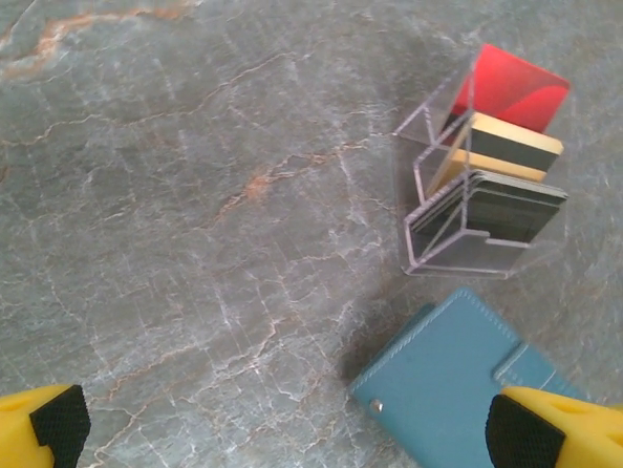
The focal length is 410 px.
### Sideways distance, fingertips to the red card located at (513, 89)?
right by 133 mm

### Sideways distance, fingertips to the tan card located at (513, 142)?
right by 133 mm

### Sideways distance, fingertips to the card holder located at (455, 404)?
right by 82 mm

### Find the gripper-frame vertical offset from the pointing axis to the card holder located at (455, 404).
down by 81 mm

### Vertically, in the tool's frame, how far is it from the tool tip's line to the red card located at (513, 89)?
up by 53 mm

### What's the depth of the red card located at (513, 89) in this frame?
242 mm

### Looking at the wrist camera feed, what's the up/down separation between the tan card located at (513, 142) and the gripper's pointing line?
up by 25 mm

